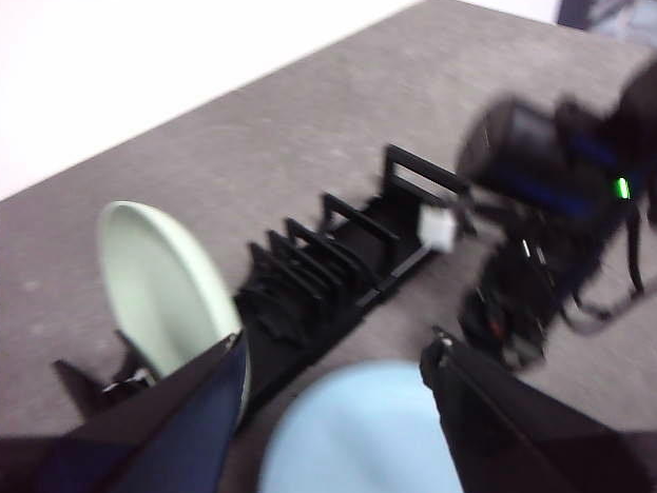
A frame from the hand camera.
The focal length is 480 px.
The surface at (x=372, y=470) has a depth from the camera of 0.39 meters.
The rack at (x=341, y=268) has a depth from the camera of 0.45 meters.
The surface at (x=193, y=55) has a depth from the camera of 0.79 meters.
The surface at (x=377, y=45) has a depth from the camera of 0.91 meters.
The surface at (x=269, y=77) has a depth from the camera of 0.87 meters.
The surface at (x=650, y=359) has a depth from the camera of 0.42 meters.
